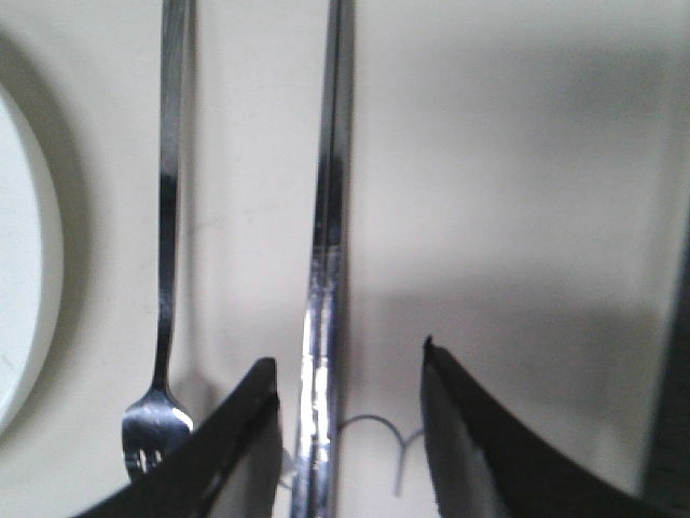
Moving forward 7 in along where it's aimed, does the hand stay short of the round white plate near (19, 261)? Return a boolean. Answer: false
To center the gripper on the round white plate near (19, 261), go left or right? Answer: left
